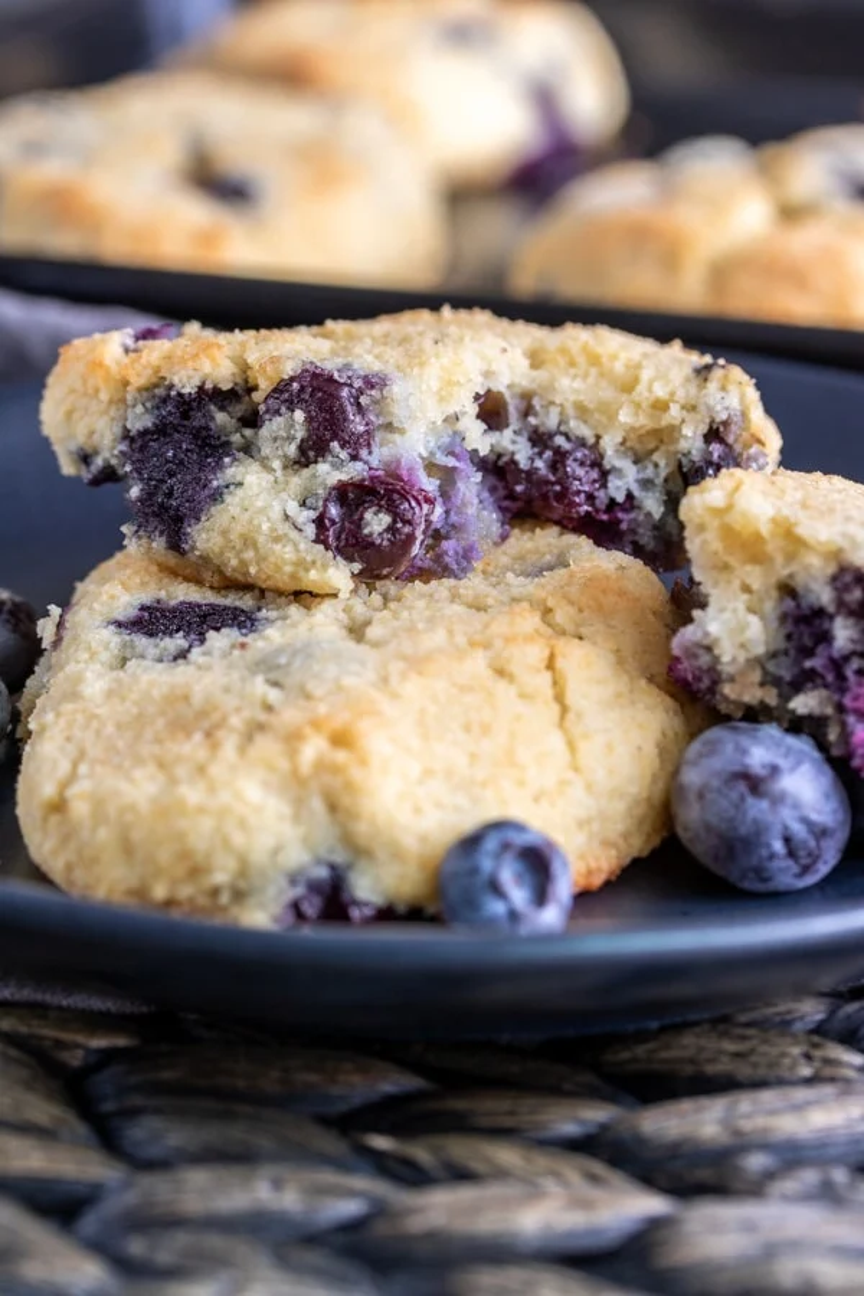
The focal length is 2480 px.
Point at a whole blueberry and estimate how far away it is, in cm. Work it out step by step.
Position in the image: (761, 808)
Edges: (686, 753), (837, 861)
Size in pixels = √((837 - 686)² + (861 - 753)²) = 186 px
Physical size ≈ 1.6 cm
Depth = focal length · physical size / size in pixels = 2480 · 1.6 / 186 = 21.3 cm
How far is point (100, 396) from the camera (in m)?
0.24
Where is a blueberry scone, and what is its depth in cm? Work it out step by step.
Position in the image: (395, 442)
Edges: (55, 448), (775, 437)
Size in pixels = √((775 - 55)² + (448 - 437)²) = 720 px
Physical size ≈ 7.0 cm
Depth = focal length · physical size / size in pixels = 2480 · 7.0 / 720 = 24.1 cm
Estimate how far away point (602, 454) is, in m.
0.25
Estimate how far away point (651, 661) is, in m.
0.22
